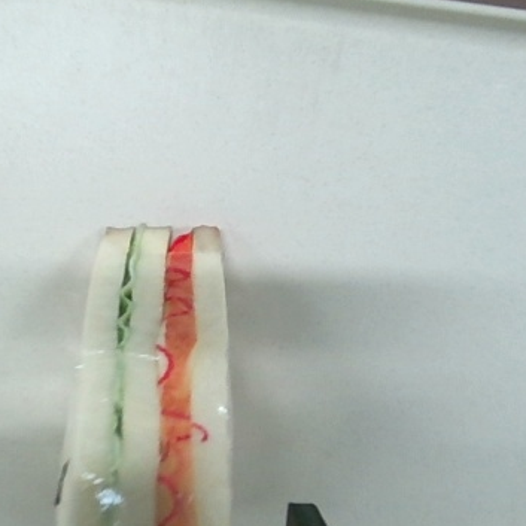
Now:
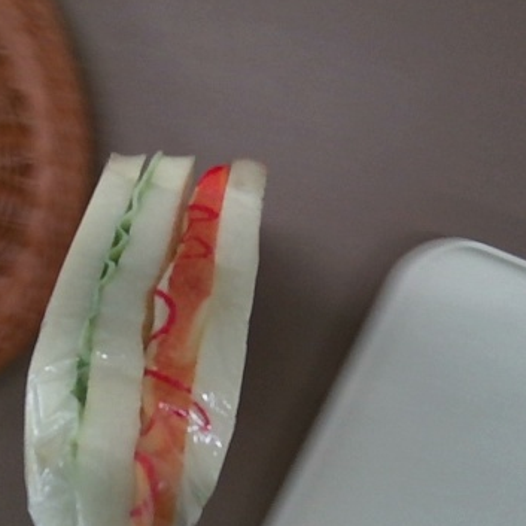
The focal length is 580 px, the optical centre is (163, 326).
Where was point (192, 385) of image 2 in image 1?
moved
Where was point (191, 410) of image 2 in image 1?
moved
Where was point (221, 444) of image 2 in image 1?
moved
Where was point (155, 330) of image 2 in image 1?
moved
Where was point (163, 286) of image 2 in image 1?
moved
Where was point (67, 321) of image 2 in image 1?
moved
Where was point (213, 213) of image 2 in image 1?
moved
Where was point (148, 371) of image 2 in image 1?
moved
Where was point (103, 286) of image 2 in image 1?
moved
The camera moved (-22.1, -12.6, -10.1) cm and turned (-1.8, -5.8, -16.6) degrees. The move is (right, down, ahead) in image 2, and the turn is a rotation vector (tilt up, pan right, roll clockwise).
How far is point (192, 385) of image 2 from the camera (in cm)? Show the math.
Match in image 1: it moved, so can't triangulate
Depth ≈ 11.9 cm
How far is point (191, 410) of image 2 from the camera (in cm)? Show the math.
Match in image 1: it moved, so can't triangulate
Depth ≈ 11.7 cm
